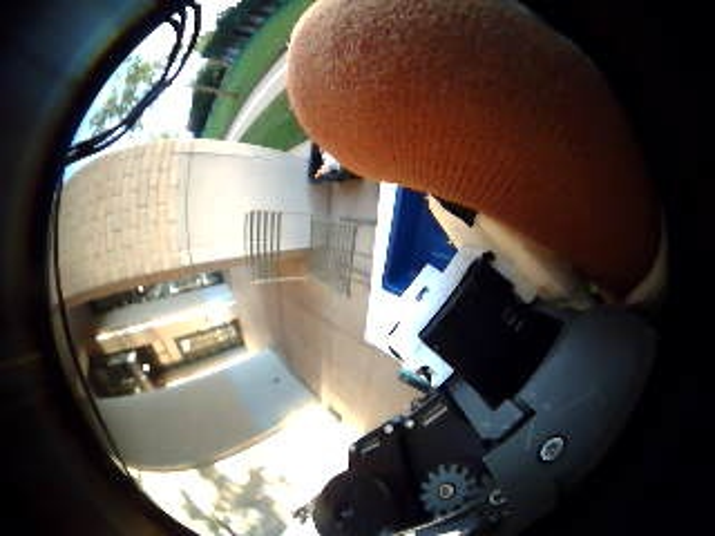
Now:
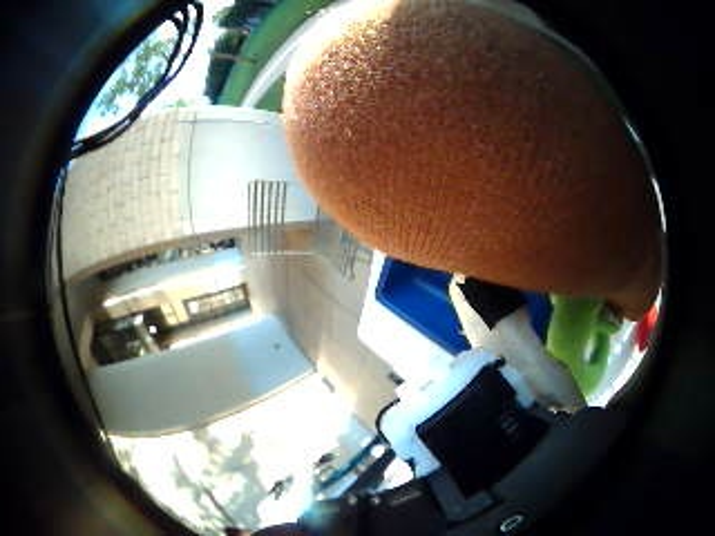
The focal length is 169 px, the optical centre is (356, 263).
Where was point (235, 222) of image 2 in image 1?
[233, 252]
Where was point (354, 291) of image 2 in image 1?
[352, 311]
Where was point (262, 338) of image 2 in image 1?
[260, 373]
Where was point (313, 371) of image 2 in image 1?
[317, 402]
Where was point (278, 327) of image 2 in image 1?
[275, 361]
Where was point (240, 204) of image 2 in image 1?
[237, 234]
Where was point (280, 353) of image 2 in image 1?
[280, 387]
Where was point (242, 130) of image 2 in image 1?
[236, 163]
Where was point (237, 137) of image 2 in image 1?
[233, 171]
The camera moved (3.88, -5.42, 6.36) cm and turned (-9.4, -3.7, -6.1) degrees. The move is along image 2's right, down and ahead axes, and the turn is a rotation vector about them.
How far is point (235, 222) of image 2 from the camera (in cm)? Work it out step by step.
Same point in image 1: (233, 252)
Lens distortion: too large to triangulate
Depth ≈ 93.6 cm
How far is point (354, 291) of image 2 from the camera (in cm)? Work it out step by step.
Same point in image 1: (352, 311)
Lens distortion: small
Corrected for the turn = (352, 311) rotated by (9.4, 3.7, 6.1) degrees = (359, 282)
Shift in y = 282 − 291 = -9 px, too small to triangulate
Depth ≈ 162.9 cm
